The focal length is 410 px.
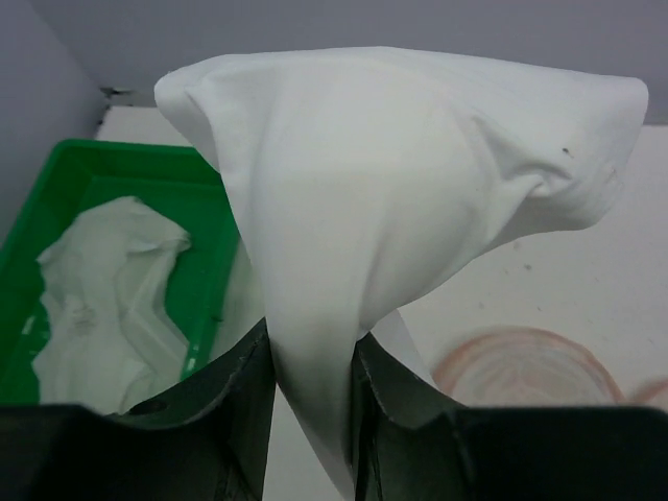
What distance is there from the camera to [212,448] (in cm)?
6.0

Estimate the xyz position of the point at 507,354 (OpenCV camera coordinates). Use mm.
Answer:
(168, 101, 408)

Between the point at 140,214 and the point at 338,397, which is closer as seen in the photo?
the point at 338,397

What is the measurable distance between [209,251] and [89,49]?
343 millimetres

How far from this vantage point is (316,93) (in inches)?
4.38

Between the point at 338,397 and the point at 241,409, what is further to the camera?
the point at 338,397

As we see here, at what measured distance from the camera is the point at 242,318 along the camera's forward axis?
0.446 meters

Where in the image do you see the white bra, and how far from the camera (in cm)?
[397, 188], 10.4 cm

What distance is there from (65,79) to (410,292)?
2.075 feet

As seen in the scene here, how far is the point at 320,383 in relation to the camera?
11.5cm

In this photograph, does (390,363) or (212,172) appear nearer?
(390,363)

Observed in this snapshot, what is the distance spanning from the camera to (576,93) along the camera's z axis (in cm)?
11.0

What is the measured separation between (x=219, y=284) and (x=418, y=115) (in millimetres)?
331

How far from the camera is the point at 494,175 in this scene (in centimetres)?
10.7

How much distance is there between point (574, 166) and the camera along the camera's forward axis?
106 millimetres

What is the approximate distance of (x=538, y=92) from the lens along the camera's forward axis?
11.0cm

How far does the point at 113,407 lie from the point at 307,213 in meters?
0.360

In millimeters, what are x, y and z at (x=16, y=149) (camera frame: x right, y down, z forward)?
(-389, -125, 482)
